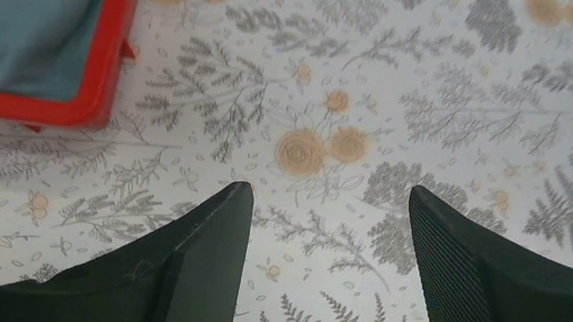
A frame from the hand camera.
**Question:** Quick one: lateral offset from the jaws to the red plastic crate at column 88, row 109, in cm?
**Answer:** left by 14.2 centimetres

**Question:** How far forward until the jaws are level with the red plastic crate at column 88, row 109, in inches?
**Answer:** 3.8 inches

